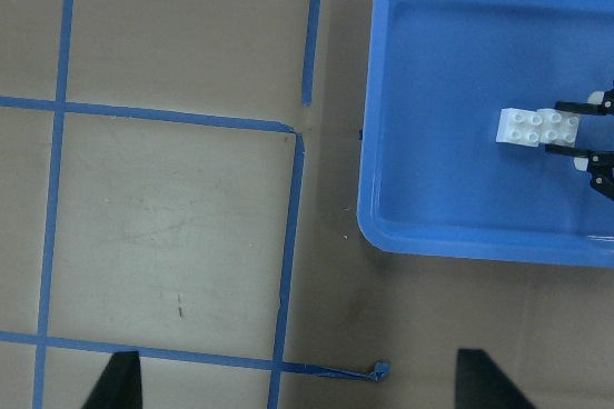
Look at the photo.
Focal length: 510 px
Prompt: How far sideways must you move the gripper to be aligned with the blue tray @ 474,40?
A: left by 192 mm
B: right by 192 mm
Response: B

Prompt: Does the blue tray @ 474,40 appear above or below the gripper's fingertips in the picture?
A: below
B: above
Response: B

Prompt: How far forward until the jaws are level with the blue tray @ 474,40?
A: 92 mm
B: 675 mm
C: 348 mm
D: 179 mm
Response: C

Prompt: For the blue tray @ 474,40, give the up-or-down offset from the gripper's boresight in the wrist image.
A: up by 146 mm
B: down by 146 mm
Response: A

